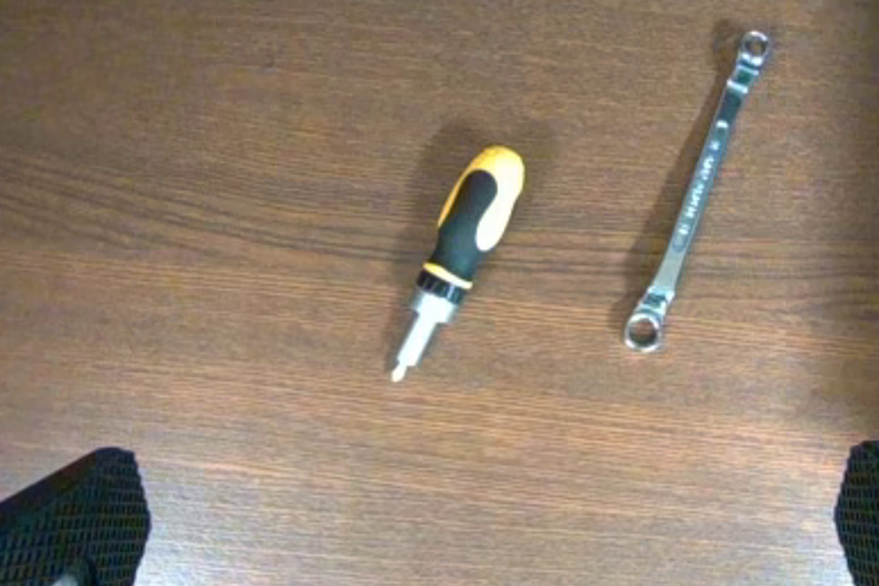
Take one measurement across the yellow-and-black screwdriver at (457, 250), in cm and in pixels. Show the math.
Physical size ≈ 12.0 cm
Opposite edges: (393, 379), (507, 150)
Size in pixels = sqrt((507 - 393)^2 + (379 - 150)^2) = 256 px
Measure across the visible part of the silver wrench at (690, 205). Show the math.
Physical size ≈ 16.6 cm
Opposite edges: (639, 348), (754, 32)
Size in pixels = sqrt((754 - 639)^2 + (348 - 32)^2) = 336 px
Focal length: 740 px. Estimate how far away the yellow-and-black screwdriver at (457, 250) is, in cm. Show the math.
Distance from the camera = focal length * physical size / size in pixels = 740 * 12.0 / 256 = 34.7 cm
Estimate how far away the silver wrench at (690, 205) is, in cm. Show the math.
Distance from the camera = focal length * physical size / size in pixels = 740 * 16.6 / 336 = 36.6 cm
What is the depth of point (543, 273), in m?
0.36
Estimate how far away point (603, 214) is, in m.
0.36
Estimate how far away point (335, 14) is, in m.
0.38
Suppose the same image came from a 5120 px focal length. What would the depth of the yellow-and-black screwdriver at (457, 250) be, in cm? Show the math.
Distance from the camera = focal length * physical size / size in pixels = 5120 * 12.0 / 256 = 240.0 cm
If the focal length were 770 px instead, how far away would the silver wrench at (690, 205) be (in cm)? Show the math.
Distance from the camera = focal length * physical size / size in pixels = 770 * 16.6 / 336 = 38.0 cm
